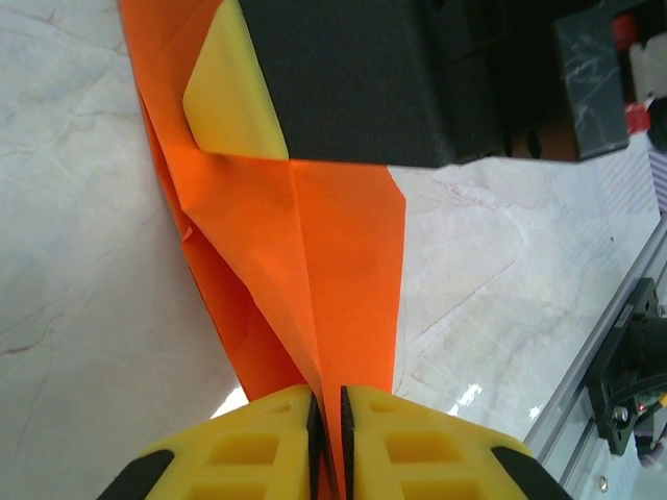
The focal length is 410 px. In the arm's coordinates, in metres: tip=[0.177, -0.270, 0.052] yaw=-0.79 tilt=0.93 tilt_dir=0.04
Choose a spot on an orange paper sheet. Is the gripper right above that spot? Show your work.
Orange paper sheet: pixel (293, 244)
Spot straight below the gripper: (254, 390)
Offset right in the image ≈ 0.011 m
Offset up in the image ≈ 0.044 m
Image right, in the arm's axes = (cos(yaw), sin(yaw)) = (cos(-0.79), sin(-0.79)) = (0.704, -0.710)
Image up, in the arm's axes = (-sin(yaw), cos(yaw)) = (0.710, 0.704)
Move = offset right × image right + offset up × image up = 0.011 × (0.704, -0.710) + 0.044 × (0.710, 0.704) = (0.039, 0.023) m
Target = tip + move = (0.177, -0.270) + (0.039, 0.023) = (0.216, -0.247) m
Distance to move = √(0.039² + 0.023²) = 0.045 m
Lined up (within 0.02 m)? 0.045 ≥ 0.02, so no
